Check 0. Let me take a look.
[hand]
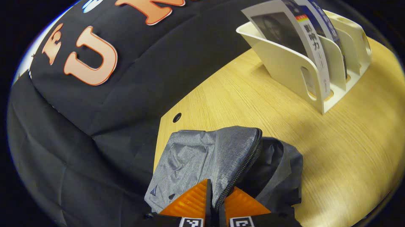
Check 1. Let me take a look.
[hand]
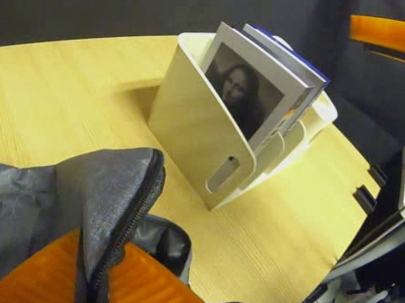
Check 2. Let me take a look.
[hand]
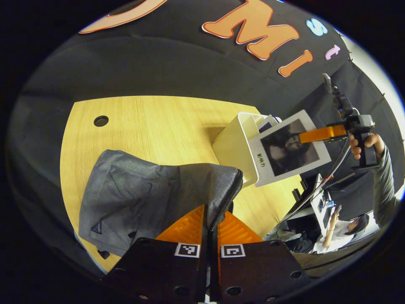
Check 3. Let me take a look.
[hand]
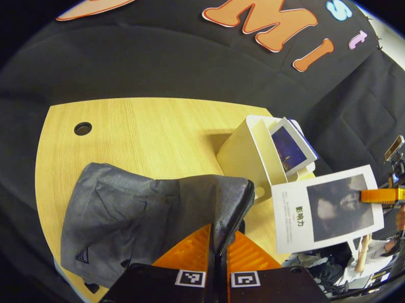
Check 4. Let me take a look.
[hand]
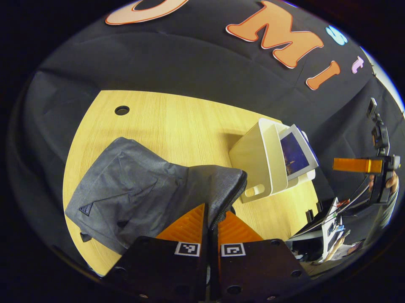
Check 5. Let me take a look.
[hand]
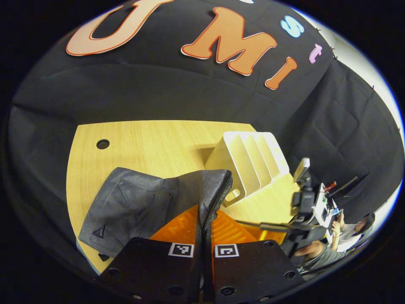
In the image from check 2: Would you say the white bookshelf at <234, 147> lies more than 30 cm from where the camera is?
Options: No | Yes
Yes
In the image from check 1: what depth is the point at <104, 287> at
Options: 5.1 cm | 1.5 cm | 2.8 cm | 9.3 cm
9.3 cm
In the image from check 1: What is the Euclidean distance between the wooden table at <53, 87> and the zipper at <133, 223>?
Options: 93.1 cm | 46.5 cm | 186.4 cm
46.5 cm
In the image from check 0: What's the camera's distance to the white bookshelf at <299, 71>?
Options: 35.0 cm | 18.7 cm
18.7 cm
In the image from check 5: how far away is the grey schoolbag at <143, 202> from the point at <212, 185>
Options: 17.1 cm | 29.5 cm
29.5 cm
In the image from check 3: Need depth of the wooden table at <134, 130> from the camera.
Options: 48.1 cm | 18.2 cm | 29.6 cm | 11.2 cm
48.1 cm
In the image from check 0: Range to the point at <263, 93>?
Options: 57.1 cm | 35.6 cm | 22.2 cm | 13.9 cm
35.6 cm
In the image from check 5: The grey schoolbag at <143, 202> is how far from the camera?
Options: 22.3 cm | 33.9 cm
33.9 cm
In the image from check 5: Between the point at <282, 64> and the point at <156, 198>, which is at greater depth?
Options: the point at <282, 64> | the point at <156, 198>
the point at <282, 64>
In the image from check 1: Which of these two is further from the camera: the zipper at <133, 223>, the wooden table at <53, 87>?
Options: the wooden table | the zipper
the wooden table
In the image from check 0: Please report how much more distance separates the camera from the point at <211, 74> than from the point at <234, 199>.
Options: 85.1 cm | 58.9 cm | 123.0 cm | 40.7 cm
58.9 cm
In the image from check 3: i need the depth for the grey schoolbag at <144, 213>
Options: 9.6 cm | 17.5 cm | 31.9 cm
31.9 cm
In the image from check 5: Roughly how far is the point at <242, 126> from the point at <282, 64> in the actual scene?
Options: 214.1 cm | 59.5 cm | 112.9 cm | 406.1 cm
59.5 cm
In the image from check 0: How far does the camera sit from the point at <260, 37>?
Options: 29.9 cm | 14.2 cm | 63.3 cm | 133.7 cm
29.9 cm
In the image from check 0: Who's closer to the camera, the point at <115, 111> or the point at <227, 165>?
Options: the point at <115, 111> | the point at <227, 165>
the point at <227, 165>
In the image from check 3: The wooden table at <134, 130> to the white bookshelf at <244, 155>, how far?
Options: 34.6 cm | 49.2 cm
34.6 cm
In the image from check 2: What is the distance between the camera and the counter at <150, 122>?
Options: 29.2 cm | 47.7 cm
47.7 cm
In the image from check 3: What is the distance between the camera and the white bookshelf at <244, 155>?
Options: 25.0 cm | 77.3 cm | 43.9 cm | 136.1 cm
43.9 cm
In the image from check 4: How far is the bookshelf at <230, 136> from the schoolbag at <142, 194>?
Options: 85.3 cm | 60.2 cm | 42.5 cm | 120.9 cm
42.5 cm
